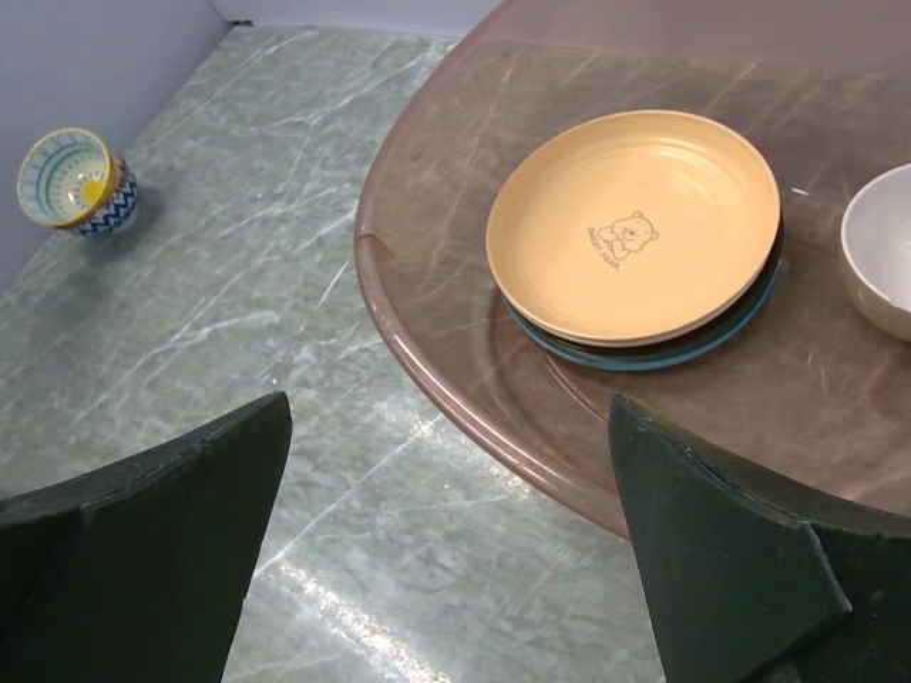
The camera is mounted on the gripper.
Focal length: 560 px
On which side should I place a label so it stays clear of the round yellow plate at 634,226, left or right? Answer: left
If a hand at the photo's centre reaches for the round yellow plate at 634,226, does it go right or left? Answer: right
